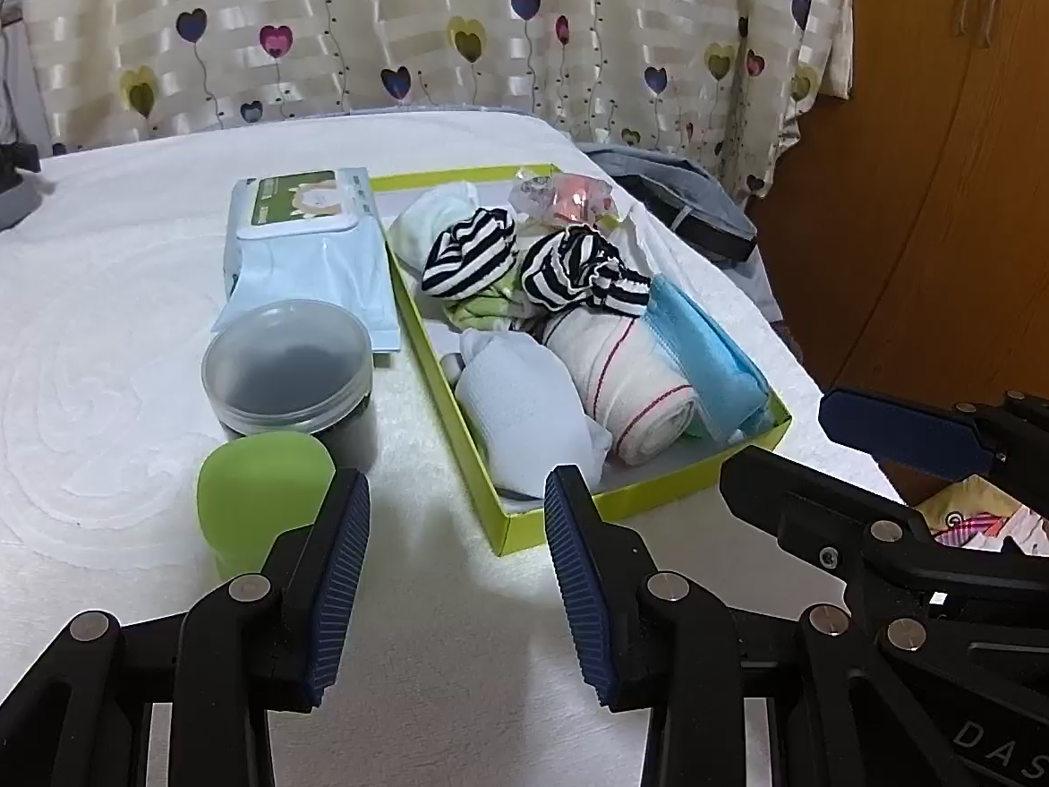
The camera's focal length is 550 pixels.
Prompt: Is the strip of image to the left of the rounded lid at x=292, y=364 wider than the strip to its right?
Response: no

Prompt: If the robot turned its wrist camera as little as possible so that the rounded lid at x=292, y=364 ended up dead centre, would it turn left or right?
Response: left

